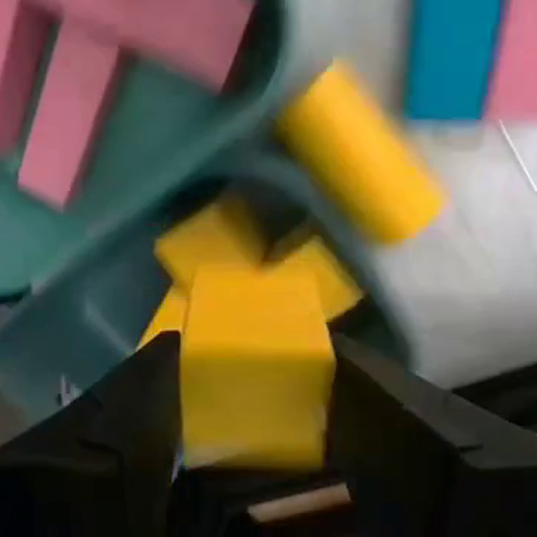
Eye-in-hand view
I need the distance between the fingertips and the small yellow rectangular foam block at pixel (249, 358).
Roughly 2.2cm.

